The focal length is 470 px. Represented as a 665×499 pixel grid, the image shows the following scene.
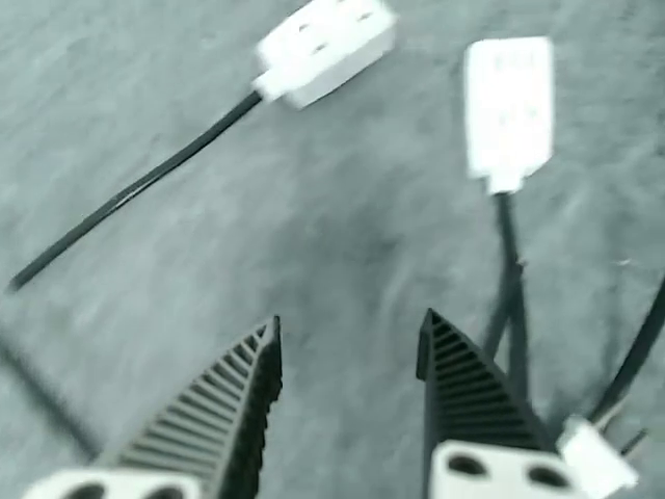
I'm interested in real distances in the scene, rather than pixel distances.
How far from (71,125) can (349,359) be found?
0.148 metres

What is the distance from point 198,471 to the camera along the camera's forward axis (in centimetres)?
7.7

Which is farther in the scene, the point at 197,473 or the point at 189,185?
the point at 189,185

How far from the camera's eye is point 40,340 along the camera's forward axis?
7.37 inches

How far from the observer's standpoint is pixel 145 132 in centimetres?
19.4

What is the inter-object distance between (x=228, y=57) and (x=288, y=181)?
5.8 centimetres

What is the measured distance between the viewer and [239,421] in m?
0.089

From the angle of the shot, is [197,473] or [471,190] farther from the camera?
[471,190]

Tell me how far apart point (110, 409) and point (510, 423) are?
0.157 m

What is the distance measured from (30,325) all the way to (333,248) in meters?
0.124

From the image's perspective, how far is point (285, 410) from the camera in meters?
0.180

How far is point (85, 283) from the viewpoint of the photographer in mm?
186

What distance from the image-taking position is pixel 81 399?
0.606 ft

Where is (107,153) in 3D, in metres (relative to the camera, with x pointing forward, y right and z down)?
(0.194, -0.088, -0.038)

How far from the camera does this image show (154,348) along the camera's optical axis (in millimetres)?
183

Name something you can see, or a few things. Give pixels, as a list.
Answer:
- plug [597, 464]

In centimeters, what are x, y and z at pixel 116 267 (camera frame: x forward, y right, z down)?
(18.5, -8.1, 0.8)
